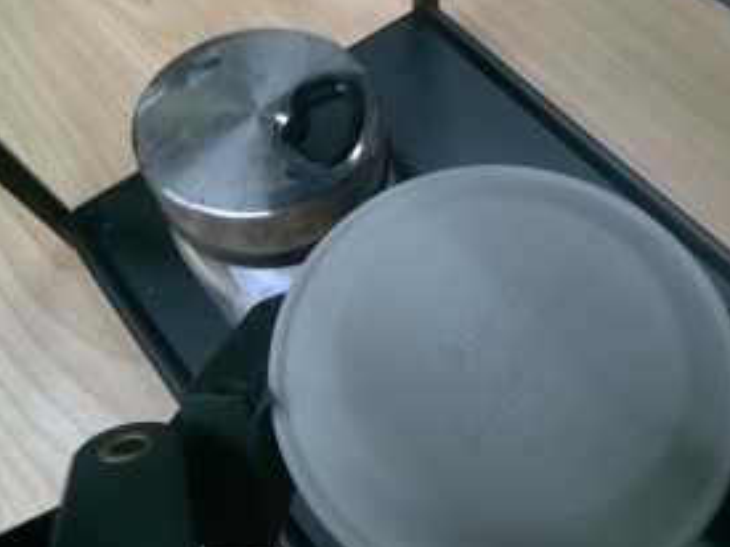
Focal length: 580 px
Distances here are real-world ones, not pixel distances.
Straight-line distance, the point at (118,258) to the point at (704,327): 231 mm.
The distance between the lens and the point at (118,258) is 251 mm.
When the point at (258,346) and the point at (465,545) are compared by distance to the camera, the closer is the point at (465,545).
